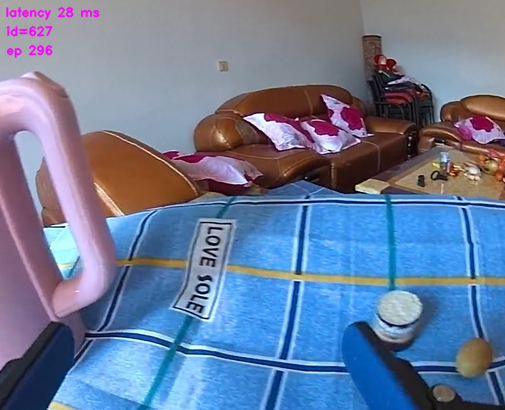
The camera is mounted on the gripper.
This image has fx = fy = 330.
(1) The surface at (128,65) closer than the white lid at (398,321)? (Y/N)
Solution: N.
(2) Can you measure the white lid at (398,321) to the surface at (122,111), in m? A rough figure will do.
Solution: 2.2 m.
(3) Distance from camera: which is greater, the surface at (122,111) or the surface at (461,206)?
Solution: The surface at (122,111).
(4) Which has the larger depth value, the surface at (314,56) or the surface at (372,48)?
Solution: The surface at (372,48).
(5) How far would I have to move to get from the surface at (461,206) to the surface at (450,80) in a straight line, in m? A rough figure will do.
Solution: 4.1 m.
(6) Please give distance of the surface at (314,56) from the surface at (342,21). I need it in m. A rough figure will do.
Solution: 0.9 m.
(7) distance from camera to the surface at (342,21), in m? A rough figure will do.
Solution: 3.5 m.
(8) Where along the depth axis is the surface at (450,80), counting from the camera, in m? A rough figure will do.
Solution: 3.3 m.
